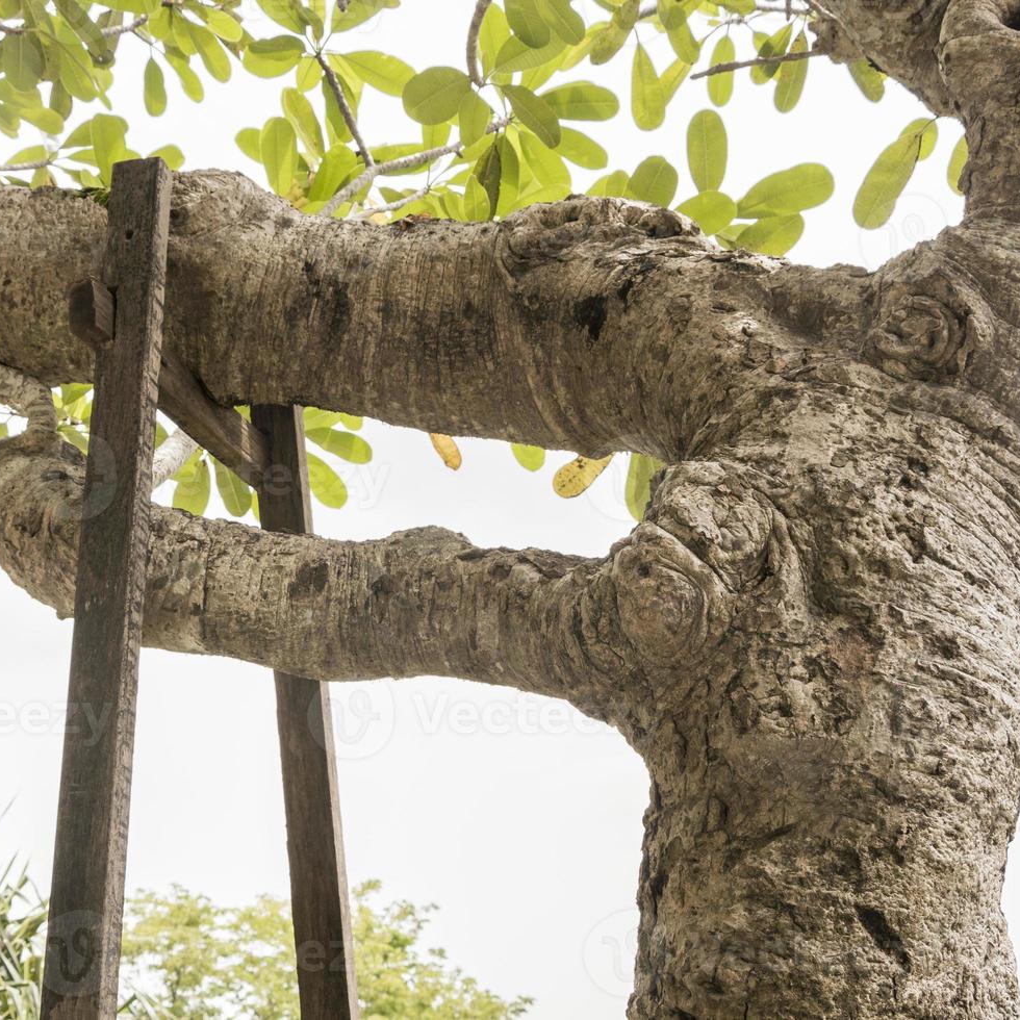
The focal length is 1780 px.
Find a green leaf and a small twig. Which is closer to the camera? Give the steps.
Green leaf: at (888, 178), depth: about 248.3 cm
Small twig: at (400, 167), depth: about 274.1 cm
Depths: 248.3 < 274.1
Answer: green leaf
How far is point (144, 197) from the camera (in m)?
1.974
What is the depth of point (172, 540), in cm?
191.6
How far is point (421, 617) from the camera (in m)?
1.828
